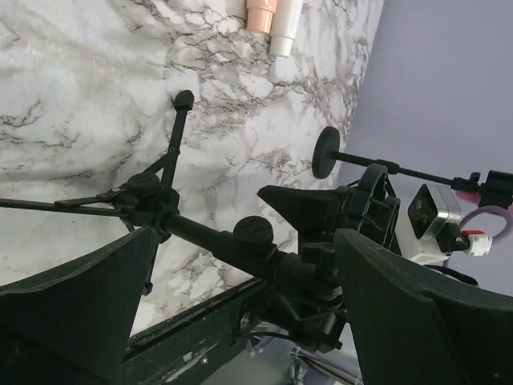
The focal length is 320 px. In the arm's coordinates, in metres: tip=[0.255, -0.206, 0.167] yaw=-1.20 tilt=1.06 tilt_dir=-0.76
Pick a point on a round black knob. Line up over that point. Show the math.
Round black knob: pixel (143, 184)
Where the gripper would land: (67, 169)
Gap right in the picture: about 0.021 m
Gap up in the picture: about -0.007 m
Picture right, in the arm's axes = (cos(yaw), sin(yaw)) = (cos(-1.20), sin(-1.20)) = (0.362, -0.932)
Picture up, in the arm's axes = (-sin(yaw), cos(yaw)) = (0.932, 0.362)
Move = gap right * picture right + gap up * picture up = 0.021 * (0.362, -0.932) + (-0.007) * (0.932, 0.362) = (0.001, -0.022) m
New position = tip + move = (0.255, -0.206) + (0.001, -0.022) = (0.256, -0.228) m
Length of the move = sqrt(0.001^2 + (-0.022)^2) = 0.022 m
Lined up before the move (within 0.02 m)? 0.022 >= 0.02, so no
